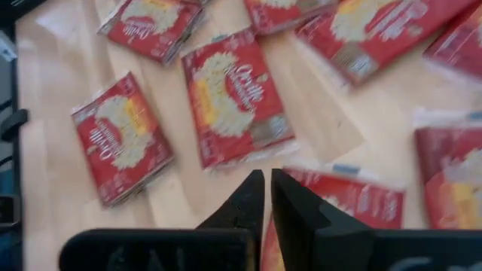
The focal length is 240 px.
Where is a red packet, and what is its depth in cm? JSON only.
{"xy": [243, 128], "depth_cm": 26.1}
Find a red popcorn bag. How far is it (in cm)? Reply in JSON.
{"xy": [128, 151], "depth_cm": 29.4}
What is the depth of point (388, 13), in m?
0.253
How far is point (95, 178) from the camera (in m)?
0.295
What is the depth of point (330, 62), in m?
0.262
